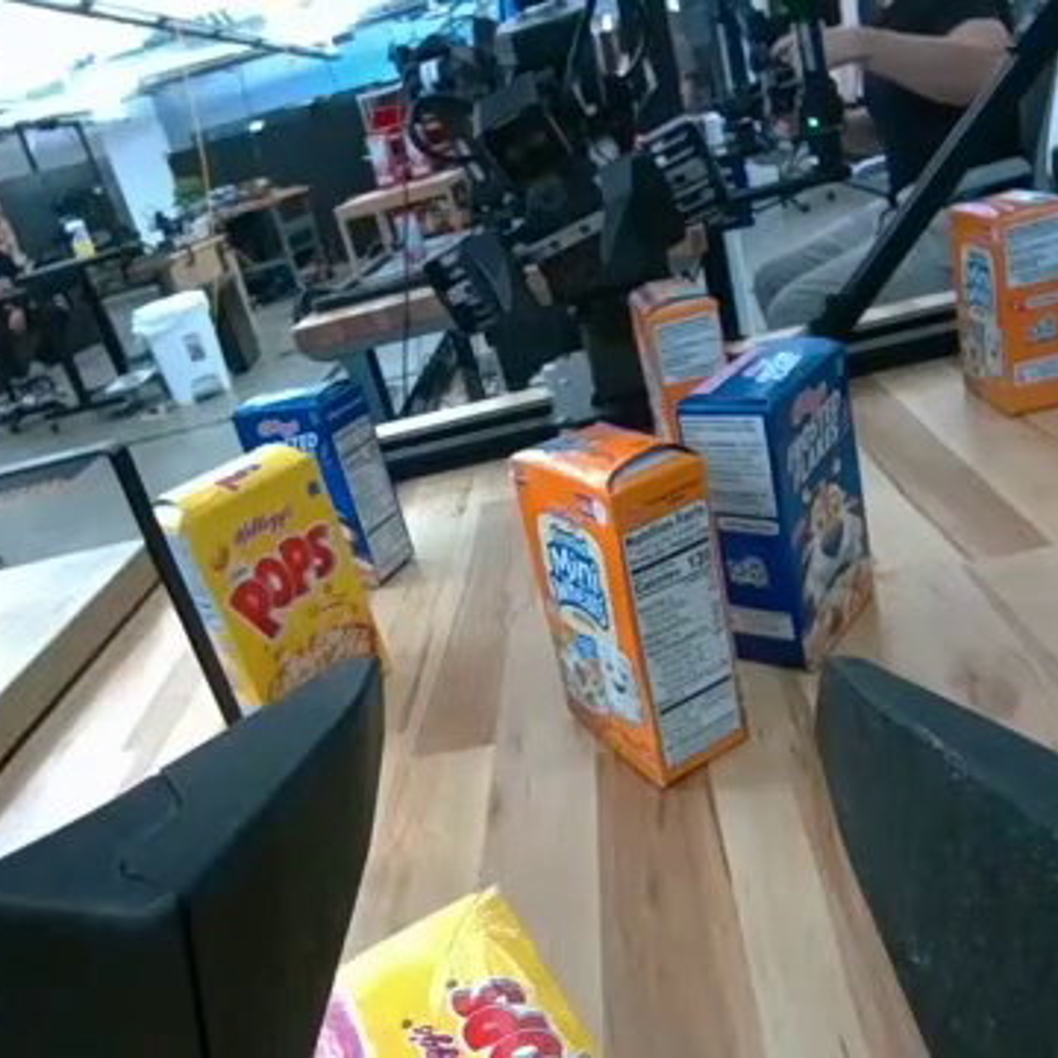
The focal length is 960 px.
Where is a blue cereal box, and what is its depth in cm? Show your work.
Pixel: (315, 415)
Opposite edges: (280, 395), (404, 525)
Apparent size = √((404 − 280)² + (525 − 395)²) = 180 px
Actual size ≈ 11.1 cm
Distance = focal length × actual size ÷ apparent size = 960 × 11.1 ÷ 180 = 59.2 cm
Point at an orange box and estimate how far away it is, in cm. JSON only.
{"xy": [615, 489], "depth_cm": 31.5}
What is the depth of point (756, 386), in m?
0.371
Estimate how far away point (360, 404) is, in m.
0.580
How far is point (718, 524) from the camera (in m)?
0.391
